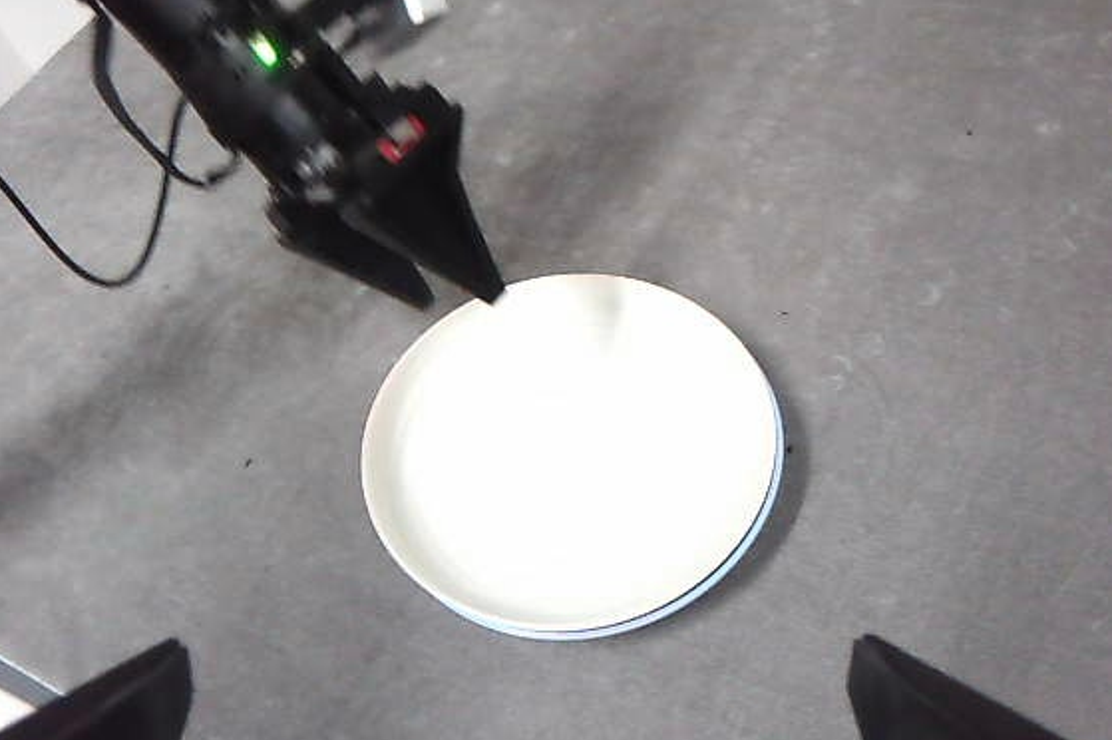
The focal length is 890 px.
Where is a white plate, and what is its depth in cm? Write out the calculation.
Location: (571, 444)
Edges: (434, 594), (712, 317)
Size in the image = sqrt((712 - 434)^2 + (594 - 317)^2) = 392 px
Real size: about 19.8 cm
Depth = focal length * real size / size in the image = 890 * 19.8 / 392 = 45.0 cm
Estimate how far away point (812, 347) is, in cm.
47.3
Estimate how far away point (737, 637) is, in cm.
40.0
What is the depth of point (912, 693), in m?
0.103
